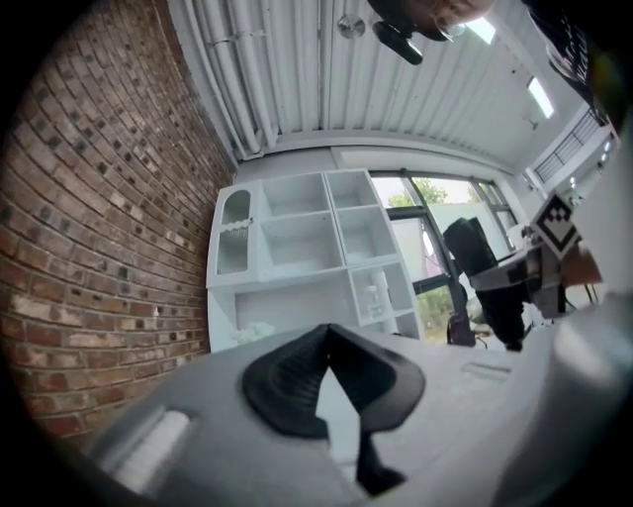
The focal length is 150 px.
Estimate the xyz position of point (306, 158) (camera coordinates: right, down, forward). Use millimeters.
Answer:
(-164, -942, 1379)

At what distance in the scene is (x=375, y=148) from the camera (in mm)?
1455

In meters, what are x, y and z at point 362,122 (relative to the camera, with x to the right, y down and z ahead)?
(0.454, -1.450, 1.339)

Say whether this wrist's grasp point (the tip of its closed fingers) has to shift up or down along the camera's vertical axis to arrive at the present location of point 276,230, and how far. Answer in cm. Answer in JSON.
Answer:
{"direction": "up", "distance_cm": 17.2}

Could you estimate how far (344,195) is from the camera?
1069mm

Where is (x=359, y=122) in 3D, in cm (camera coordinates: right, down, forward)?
(42.0, -145.1, 134.4)

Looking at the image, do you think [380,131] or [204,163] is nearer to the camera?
[204,163]

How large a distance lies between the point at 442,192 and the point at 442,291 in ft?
4.591

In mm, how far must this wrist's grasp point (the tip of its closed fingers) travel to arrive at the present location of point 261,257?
664

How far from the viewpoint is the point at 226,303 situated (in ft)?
2.342

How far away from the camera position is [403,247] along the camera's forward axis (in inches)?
55.57

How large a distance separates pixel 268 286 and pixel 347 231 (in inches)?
23.57

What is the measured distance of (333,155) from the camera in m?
1.380

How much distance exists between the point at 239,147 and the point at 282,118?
557 millimetres

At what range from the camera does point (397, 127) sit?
139.3cm

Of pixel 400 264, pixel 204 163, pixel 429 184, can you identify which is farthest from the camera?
pixel 429 184

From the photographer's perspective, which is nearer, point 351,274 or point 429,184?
point 351,274

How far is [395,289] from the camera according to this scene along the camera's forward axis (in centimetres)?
73.7

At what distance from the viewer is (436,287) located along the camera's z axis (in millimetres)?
1193

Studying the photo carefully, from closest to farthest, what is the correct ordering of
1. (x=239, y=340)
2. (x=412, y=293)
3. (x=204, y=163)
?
(x=239, y=340), (x=412, y=293), (x=204, y=163)

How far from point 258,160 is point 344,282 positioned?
4.930ft

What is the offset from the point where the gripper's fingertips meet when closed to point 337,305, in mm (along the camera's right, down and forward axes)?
(86, 274, 747)

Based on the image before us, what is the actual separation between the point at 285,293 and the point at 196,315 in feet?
1.689

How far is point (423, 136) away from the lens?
1485 mm

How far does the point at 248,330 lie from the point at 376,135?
80.57 inches

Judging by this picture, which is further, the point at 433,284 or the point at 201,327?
the point at 433,284

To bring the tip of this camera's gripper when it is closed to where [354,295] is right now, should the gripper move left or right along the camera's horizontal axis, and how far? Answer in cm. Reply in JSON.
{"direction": "right", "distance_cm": 13.0}
